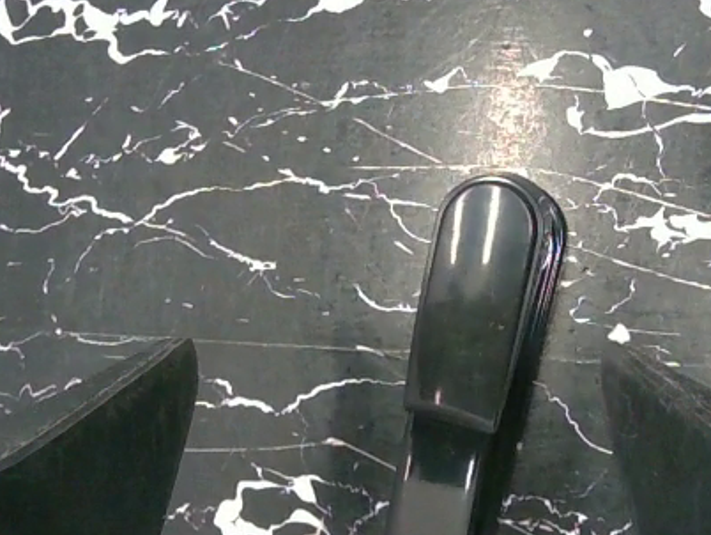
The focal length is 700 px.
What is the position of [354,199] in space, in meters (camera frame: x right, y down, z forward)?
(0.000, -0.024, 0.243)

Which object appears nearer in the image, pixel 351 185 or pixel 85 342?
pixel 351 185

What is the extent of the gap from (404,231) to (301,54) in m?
0.076

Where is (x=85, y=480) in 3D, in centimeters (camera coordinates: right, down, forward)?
(-3.7, 2.9, 9.7)

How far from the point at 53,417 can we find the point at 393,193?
0.499 feet

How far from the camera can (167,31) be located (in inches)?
10.64

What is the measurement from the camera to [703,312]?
0.207m

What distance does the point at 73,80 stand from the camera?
281 millimetres

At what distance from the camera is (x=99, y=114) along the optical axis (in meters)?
0.276

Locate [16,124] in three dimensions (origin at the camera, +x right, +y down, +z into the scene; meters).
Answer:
(-0.136, -0.057, 0.287)

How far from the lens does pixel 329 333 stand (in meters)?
0.242

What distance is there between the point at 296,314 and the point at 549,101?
0.113m

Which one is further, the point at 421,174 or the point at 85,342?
the point at 85,342

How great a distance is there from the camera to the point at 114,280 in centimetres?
26.9

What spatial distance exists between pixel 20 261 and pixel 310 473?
0.144m

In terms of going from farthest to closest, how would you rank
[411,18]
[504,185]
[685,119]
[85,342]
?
[85,342] > [411,18] > [685,119] > [504,185]

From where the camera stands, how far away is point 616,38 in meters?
0.221

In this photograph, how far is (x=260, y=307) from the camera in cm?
25.1

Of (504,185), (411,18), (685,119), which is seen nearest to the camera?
(504,185)

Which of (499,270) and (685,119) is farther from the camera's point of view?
(685,119)

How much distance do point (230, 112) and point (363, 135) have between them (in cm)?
5.2

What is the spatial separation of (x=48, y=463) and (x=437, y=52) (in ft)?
0.624

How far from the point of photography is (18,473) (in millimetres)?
85
